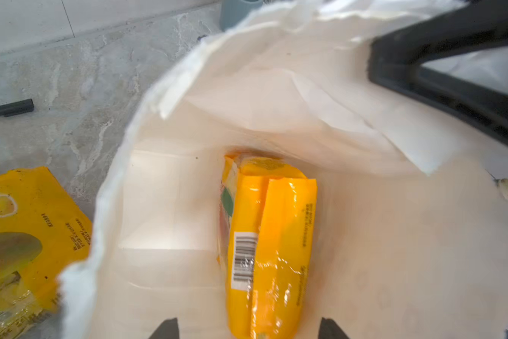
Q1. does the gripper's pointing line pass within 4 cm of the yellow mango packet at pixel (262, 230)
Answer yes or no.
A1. Yes

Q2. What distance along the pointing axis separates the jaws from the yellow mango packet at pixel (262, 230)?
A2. 75 mm

